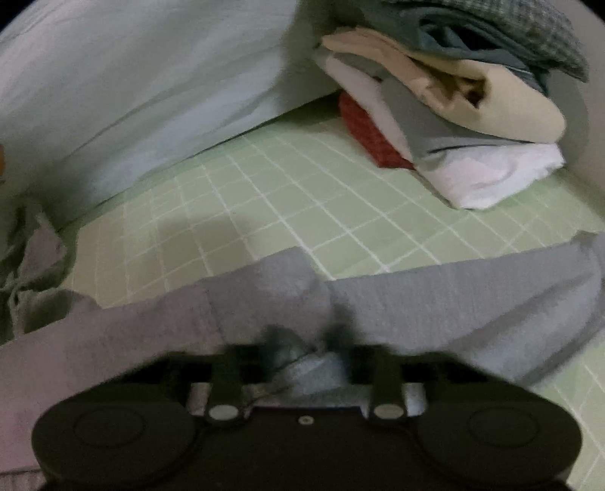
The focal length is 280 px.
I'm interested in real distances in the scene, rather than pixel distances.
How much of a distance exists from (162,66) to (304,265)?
0.875 feet

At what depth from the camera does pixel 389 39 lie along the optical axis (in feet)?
0.650

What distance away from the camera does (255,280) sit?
0.191m

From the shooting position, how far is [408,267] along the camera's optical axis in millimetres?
194

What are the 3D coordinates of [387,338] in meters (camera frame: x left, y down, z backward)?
(-0.047, 0.046, -0.160)

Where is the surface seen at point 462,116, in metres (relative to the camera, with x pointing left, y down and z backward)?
(-0.113, -0.106, -0.163)

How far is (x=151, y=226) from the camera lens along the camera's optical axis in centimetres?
25.5

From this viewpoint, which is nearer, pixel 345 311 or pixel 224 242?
pixel 345 311

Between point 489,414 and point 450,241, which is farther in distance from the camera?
point 450,241

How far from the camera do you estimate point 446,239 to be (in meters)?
0.208

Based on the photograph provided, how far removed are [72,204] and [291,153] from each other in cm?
30.9

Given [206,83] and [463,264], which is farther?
[206,83]

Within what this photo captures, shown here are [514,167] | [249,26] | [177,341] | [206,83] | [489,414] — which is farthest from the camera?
[206,83]

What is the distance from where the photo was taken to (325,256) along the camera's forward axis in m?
0.207

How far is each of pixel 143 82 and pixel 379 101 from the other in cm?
26.4

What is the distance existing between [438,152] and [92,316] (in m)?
0.332

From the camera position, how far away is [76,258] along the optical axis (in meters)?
0.241

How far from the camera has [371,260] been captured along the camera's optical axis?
20.1 cm

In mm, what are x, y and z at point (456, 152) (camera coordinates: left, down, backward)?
(-134, -99, -216)

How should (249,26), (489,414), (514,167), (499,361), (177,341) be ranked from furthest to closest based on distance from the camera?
(249,26), (514,167), (177,341), (499,361), (489,414)

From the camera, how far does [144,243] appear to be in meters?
0.240

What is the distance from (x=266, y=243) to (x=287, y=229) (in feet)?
0.071

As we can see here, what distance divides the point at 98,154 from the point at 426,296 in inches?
14.99
